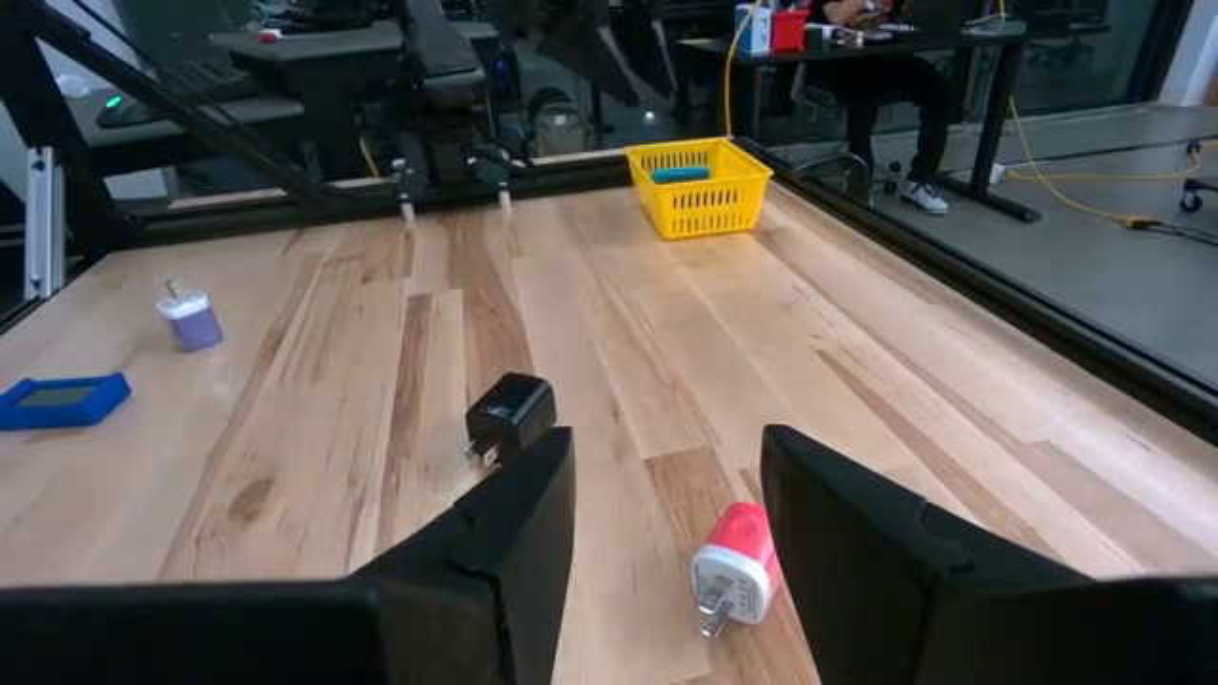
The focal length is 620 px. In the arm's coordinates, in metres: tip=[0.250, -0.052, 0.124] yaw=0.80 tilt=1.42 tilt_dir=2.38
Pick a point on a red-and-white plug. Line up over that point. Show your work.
Red-and-white plug: at (733, 567)
Going straight down, the gripper lands: below the image
Gap right in the image ≈ 0.022 m
Gap up in the image ≈ 0.066 m
Image right, in the arm's axes = (cos(yaw), sin(yaw)) = (cos(0.80), sin(0.80)) = (0.697, 0.717)
Image up, in the arm's axes = (-sin(yaw), cos(yaw)) = (-0.717, 0.697)
Move = gap right * image right + gap up * image up = 0.022 * (0.697, 0.717) + 0.066 * (-0.717, 0.697) = (-0.032, 0.062) m
New position = tip + move = (0.250, -0.052) + (-0.032, 0.062) = (0.218, 0.010) m
Length of the move = sqrt((-0.032)^2 + 0.062^2) = 0.070 m
Already lined up (within 0.02 m)? 0.070 >= 0.02, so no
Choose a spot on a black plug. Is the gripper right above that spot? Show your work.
Black plug: at (509, 417)
Going straight down, the gripper lands: below the image
Gap right in the image ≈ -0.075 m
Gap up in the image ≈ 0.164 m
Image right, in the arm's axes = (cos(yaw), sin(yaw)) = (cos(0.80), sin(0.80)) = (0.697, 0.717)
Image up, in the arm's axes = (-sin(yaw), cos(yaw)) = (-0.717, 0.697)
Move = gap right * image right + gap up * image up = -0.075 * (0.697, 0.717) + 0.164 * (-0.717, 0.697) = (-0.170, 0.061) m
New position = tip + move = (0.250, -0.052) + (-0.170, 0.061) = (0.080, 0.009) m
Length of the move = sqrt((-0.170)^2 + 0.061^2) = 0.181 m
Lined up (within 0.02 m)? 0.181 >= 0.02, so no
